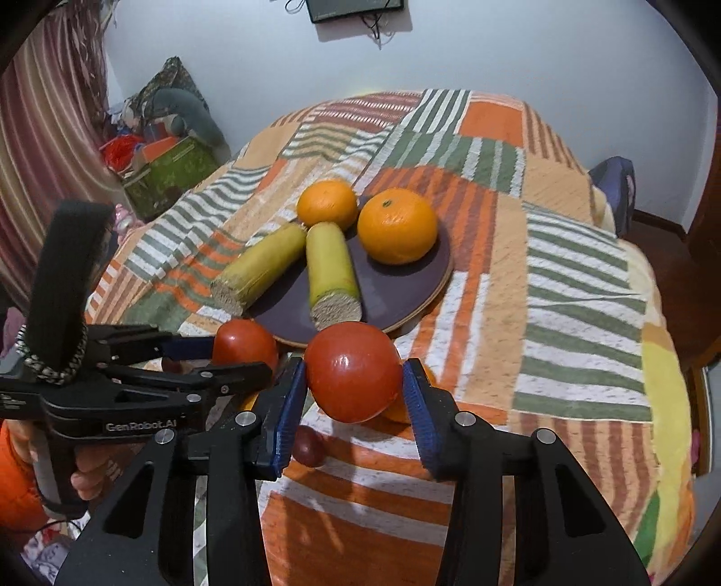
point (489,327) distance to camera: 17.3 centimeters
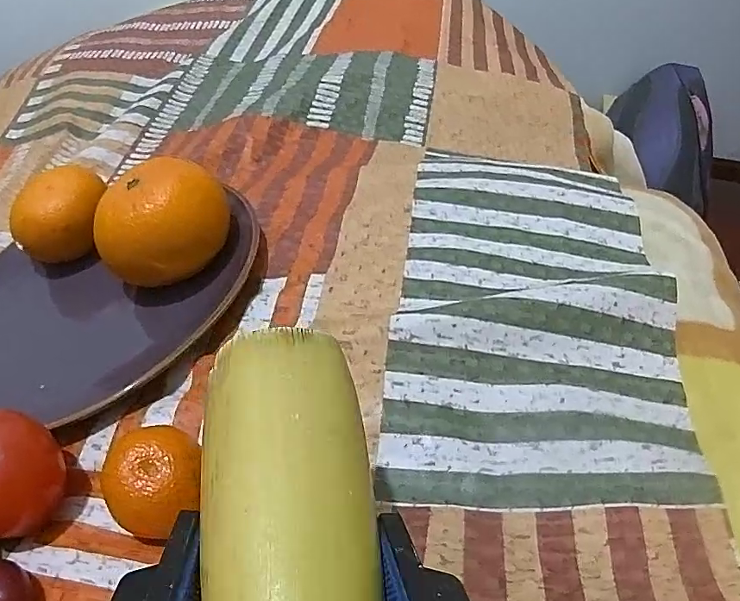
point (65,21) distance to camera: 110.3 centimeters
